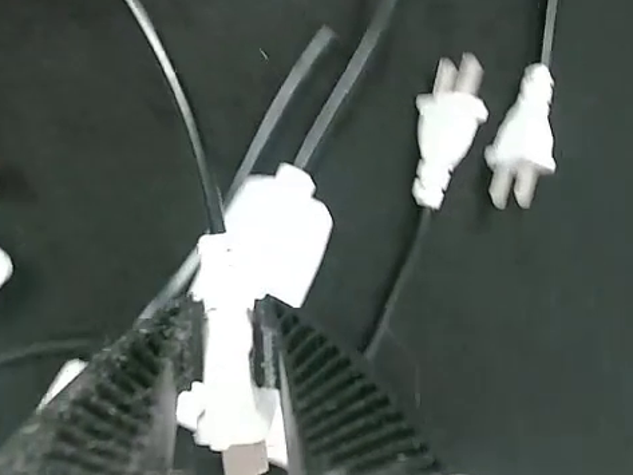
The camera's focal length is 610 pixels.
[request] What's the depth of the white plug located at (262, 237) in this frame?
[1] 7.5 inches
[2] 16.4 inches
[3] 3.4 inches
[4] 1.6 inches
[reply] 1
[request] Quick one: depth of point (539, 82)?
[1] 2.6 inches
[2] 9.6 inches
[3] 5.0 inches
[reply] 2
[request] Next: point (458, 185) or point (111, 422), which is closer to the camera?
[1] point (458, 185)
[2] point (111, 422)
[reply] 2
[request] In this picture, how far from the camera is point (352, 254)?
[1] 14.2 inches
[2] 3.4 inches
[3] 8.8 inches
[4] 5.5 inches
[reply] 3
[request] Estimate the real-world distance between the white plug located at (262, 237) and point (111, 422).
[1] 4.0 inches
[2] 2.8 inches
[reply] 1
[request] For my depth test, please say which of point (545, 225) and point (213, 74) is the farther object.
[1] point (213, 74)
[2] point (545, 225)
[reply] 2
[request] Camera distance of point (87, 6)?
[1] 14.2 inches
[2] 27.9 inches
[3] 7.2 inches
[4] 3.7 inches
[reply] 3
